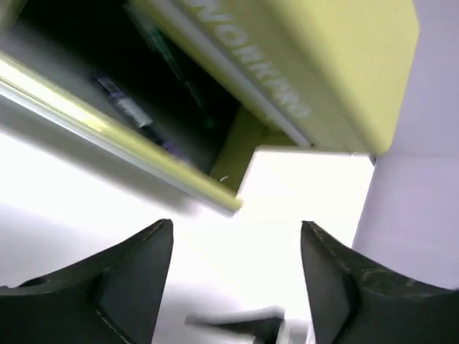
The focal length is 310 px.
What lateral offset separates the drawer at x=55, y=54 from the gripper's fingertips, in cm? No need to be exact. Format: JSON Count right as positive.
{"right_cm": -15}

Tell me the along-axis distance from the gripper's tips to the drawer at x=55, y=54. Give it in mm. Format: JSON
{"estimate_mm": 165}

